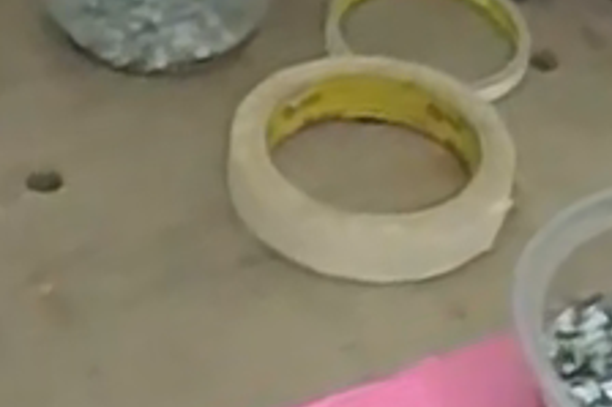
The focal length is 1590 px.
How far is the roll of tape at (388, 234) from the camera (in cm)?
56.5
